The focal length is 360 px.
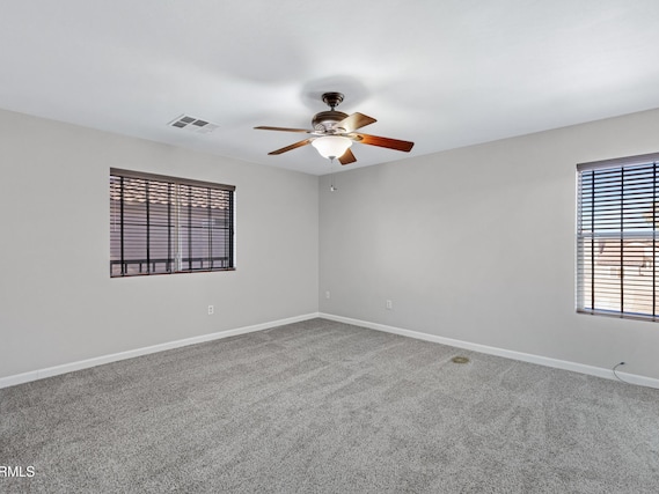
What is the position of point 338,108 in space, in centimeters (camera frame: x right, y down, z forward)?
(8, -119, 307)

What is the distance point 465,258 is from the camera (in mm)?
4276

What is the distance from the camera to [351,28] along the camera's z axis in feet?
6.38

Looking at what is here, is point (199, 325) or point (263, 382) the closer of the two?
point (263, 382)

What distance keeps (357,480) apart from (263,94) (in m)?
2.66

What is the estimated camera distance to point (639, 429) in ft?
8.06

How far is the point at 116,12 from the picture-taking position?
1.79 m

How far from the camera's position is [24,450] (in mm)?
2114

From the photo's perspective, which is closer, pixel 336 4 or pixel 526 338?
pixel 336 4

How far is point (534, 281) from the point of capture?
3764mm

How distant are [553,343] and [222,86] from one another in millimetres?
3873

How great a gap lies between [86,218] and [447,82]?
11.5 ft

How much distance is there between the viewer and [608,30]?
1976 millimetres

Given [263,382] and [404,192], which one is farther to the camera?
[404,192]

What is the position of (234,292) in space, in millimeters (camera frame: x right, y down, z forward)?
(-1280, 607, 4790)

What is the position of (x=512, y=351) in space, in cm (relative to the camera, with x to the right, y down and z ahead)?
(198, 113, 391)

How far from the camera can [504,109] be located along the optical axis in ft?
10.2

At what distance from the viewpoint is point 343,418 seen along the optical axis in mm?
2561

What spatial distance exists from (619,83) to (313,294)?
4465 mm

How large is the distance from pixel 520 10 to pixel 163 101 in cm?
254

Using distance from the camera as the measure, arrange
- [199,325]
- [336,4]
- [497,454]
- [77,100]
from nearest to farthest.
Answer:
[336,4]
[497,454]
[77,100]
[199,325]

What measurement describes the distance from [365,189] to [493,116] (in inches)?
88.2

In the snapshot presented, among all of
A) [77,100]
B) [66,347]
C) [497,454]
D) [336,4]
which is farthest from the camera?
[66,347]
